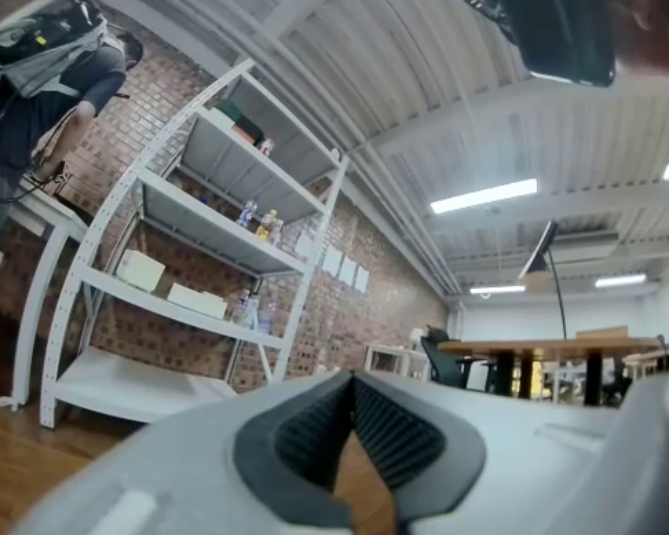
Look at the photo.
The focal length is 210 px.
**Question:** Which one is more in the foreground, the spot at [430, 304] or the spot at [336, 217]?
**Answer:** The spot at [336, 217].

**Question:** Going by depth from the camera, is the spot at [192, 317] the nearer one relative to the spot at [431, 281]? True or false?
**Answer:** True.

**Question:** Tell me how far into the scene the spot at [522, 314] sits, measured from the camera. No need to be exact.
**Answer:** 3.4 m.

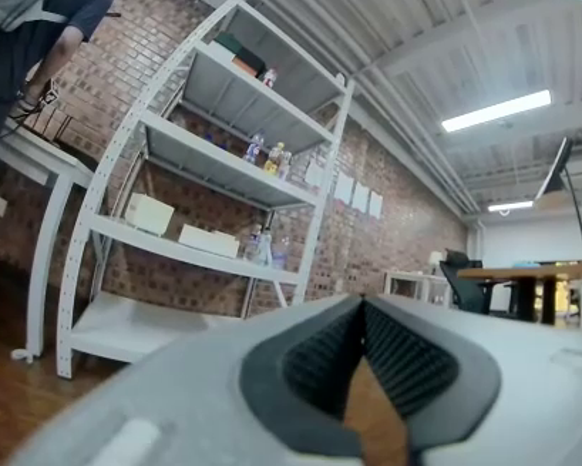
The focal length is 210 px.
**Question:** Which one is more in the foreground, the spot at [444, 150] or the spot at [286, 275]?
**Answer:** The spot at [286, 275].

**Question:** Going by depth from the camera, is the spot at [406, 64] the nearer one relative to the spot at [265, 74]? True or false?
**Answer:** False.

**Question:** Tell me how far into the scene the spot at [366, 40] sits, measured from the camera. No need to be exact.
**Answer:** 1.5 m.

